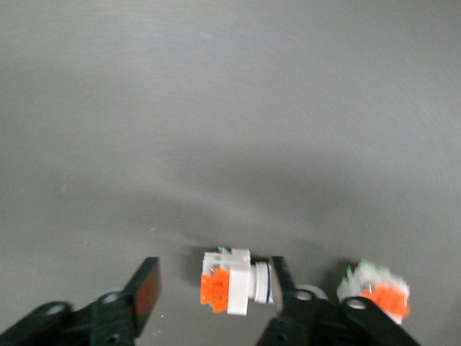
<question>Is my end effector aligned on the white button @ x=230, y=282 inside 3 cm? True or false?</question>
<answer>True</answer>
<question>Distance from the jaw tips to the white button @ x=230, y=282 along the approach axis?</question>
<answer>0.029 m</answer>
